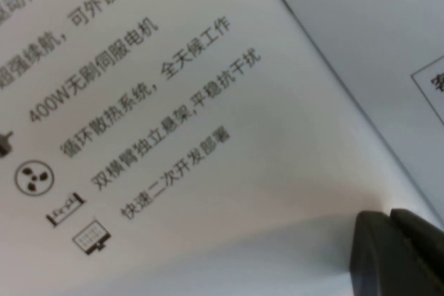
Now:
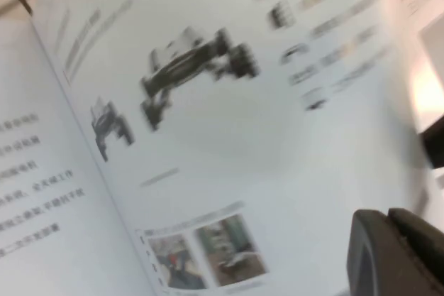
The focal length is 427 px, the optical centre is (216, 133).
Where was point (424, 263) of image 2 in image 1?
on the gripper
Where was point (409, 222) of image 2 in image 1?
on the gripper
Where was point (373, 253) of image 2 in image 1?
on the gripper
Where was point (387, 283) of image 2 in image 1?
on the gripper
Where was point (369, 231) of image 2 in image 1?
on the gripper
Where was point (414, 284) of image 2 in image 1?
on the gripper
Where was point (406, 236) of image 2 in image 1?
on the gripper
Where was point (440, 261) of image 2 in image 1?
on the gripper
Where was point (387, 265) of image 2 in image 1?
on the gripper
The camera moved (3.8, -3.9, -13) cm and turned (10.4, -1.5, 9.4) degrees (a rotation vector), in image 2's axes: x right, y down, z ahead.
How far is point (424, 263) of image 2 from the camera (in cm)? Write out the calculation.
Match in image 1: it moves with the camera, so can't triangulate
Depth by eye ≈ 8.8 cm
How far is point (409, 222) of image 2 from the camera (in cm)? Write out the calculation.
Match in image 1: it moves with the camera, so can't triangulate
Depth by eye ≈ 10.1 cm
